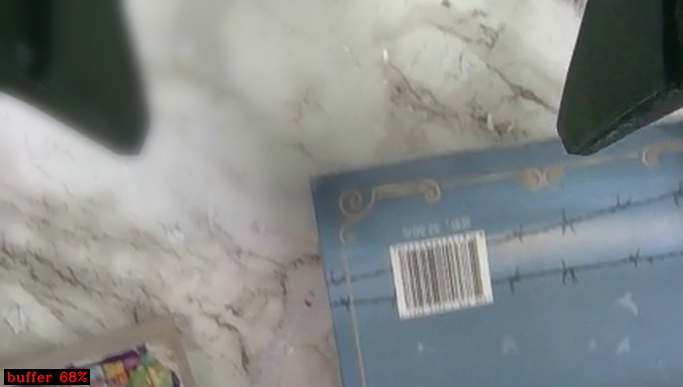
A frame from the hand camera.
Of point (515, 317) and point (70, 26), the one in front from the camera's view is point (70, 26).
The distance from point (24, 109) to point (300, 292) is 129 mm.
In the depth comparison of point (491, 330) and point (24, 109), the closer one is point (491, 330).
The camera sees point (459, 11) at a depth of 302 mm.
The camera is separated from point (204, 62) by 276 mm.
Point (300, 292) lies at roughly 288 mm from the camera.
